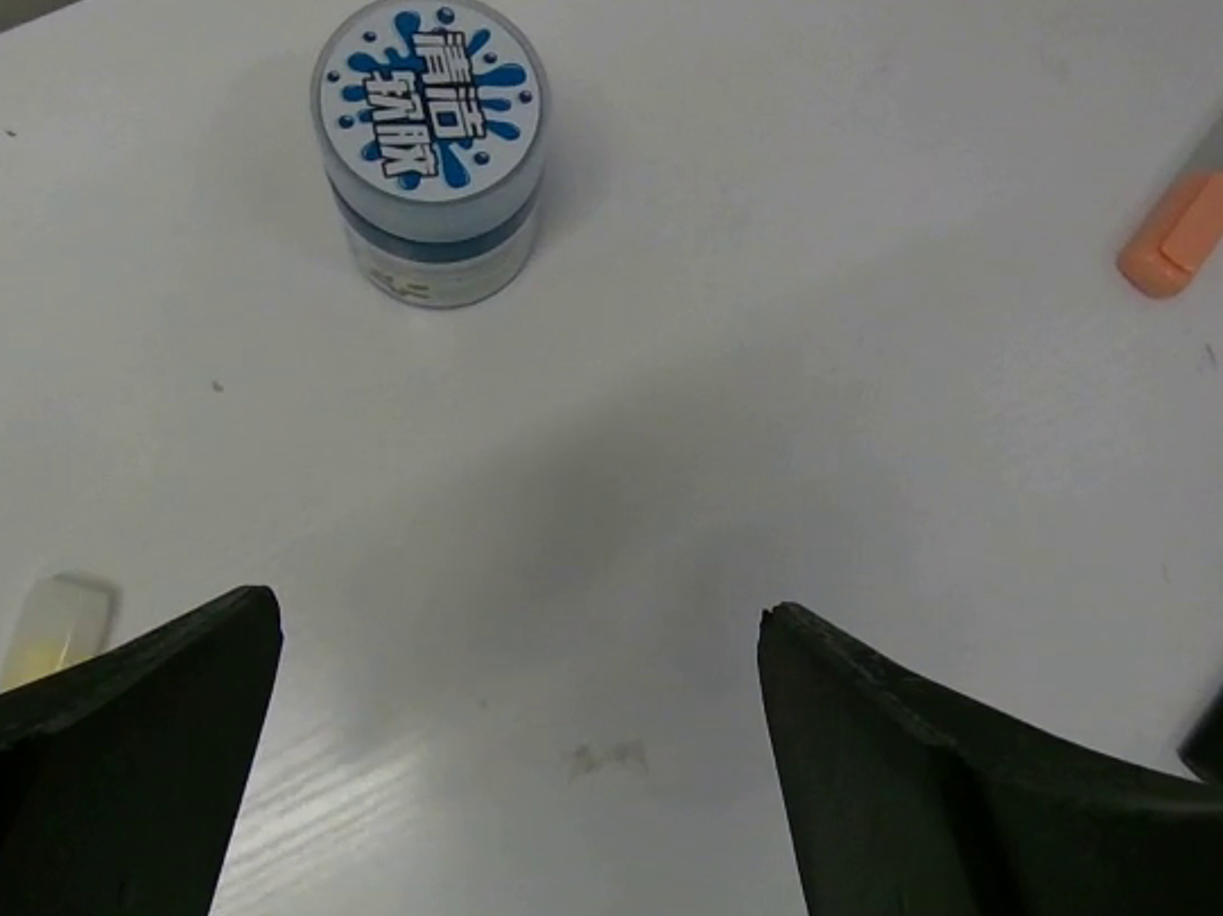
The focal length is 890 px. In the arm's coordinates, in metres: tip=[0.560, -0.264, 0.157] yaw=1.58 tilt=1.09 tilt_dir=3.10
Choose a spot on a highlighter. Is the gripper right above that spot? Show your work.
Highlighter: pixel (1206, 200)
Spot straight below the gripper: (492, 657)
Error right in the image ~ 0.246 m
Error up in the image ~ 0.161 m
Image right, in the arm's axes = (cos(yaw), sin(yaw)) = (cos(1.58), sin(1.58)) = (-0.009, 1.000)
Image up, in the arm's axes = (-sin(yaw), cos(yaw)) = (-1.000, -0.009)
Move = error right * image right + error up * image up = 0.246 * (-0.009, 1.000) + 0.161 * (-1.000, -0.009) = (-0.163, 0.245) m
Target = tip + move = (0.560, -0.264) + (-0.163, 0.245) = (0.397, -0.019) m
Length of the move = sqrt((-0.163)**2 + 0.245**2) = 0.294 m
Lined up (within 0.02 m)? 0.294 >= 0.02, so no
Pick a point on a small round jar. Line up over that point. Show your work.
Small round jar: pixel (430, 91)
Spot straight below the gripper: (492, 657)
Error right in the image ~ -0.021 m
Error up in the image ~ 0.141 m
Image right, in the arm's axes = (cos(yaw), sin(yaw)) = (cos(1.58), sin(1.58)) = (-0.009, 1.000)
Image up, in the arm's axes = (-sin(yaw), cos(yaw)) = (-1.000, -0.009)
Move = error right * image right + error up * image up = -0.021 * (-0.009, 1.000) + 0.141 * (-1.000, -0.009) = (-0.141, -0.022) m
Target = tip + move = (0.560, -0.264) + (-0.141, -0.022) = (0.419, -0.286) m
Length of the move = sqrt((-0.141)**2 + (-0.022)**2) = 0.143 m
Lined up already (within 0.02 m)? 0.143 >= 0.02, so no
